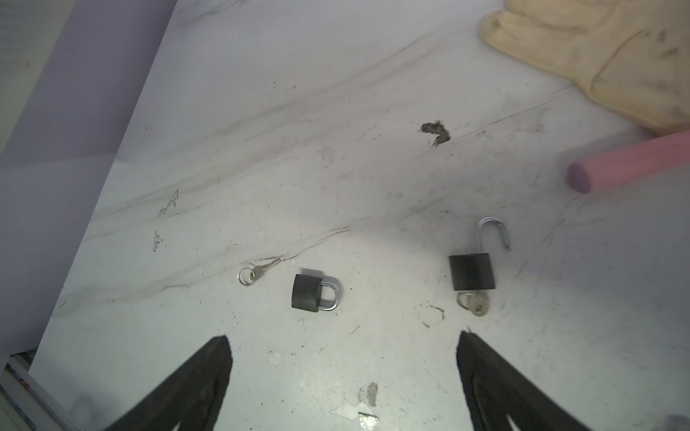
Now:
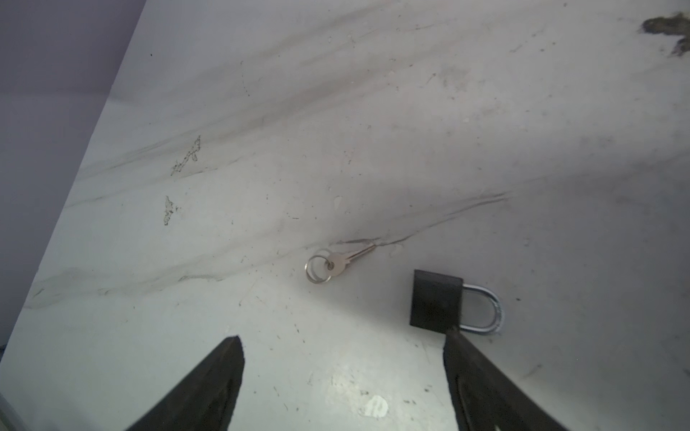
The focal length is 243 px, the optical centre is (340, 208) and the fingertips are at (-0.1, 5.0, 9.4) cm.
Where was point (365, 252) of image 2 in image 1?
[274, 265]
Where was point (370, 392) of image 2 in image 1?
[273, 350]
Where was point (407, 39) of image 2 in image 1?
[304, 127]
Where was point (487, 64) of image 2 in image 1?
[345, 146]
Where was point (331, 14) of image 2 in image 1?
[262, 107]
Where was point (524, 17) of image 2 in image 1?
[366, 117]
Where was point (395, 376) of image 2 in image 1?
[286, 340]
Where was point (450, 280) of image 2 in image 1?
[312, 279]
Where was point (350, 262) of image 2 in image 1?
[265, 271]
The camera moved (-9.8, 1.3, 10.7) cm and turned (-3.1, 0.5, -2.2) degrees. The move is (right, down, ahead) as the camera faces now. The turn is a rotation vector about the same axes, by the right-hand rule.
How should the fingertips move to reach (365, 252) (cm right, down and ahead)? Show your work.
Match in image 1: (274, 265)
Lens distortion: small
With the camera's turn undone = (274, 265) rotated by (3.1, -0.5, 2.2) degrees = (271, 249)
Parallax in x = 271 - 365 = -94 px
Pixels from centre = 271 - 340 = -69 px
Depth = (focal length * move right - pixels from centre * move ahead) / parallax = (243 * (-9.8) - (-69) * 10.7) / (-94) = (-2381.4 - (-738.3)) / (-94) = -1643.1 / (-94) = 17.5 cm
Right of the camera: about 1.8 cm
Down from the camera: about 3.0 cm
Offset = (right, down, depth) - fingertips = (1.8, 3.0, 17.5) - (-0.1, 5.0, 9.4) = (1.9, -2.0, 8.1) cm
Between the fingers? no
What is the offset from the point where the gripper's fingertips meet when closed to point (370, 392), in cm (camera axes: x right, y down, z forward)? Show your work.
Match in image 1: (273, 350)
Lens distortion: small
With the camera's turn undone = (273, 350) rotated by (3.1, -0.5, 2.2) degrees = (268, 331)
Parallax in x = 268 - 370 = -102 px
Pixels from centre = 268 - 340 = -72 px
Depth = (focal length * move right - pixels from centre * move ahead) / parallax = (243 * (-9.8) - (-72) * 10.7) / (-102) = (-2381.4 - (-770.4)) / (-102) = -1611 / (-102) = 15.8 cm
Right of the camera: about 2.0 cm
Down from the camera: about 11.2 cm
Offset = (right, down, depth) - fingertips = (2.0, 11.2, 15.8) - (-0.1, 5.0, 9.4) = (2.1, 6.2, 6.4) cm
Between the fingers? no
